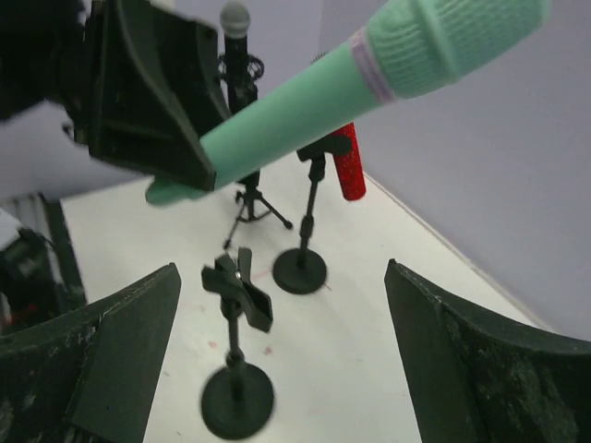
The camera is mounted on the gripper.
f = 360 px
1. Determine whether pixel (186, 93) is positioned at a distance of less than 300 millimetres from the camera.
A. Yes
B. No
A. Yes
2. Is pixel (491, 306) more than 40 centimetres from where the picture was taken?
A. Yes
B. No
A. Yes
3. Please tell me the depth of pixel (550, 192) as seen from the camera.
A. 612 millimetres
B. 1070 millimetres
A. 612 millimetres
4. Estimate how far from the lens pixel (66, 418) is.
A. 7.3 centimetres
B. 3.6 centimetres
A. 7.3 centimetres
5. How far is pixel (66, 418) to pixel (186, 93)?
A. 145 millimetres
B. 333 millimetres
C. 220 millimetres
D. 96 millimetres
C. 220 millimetres
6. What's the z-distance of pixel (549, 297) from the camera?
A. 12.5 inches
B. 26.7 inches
B. 26.7 inches
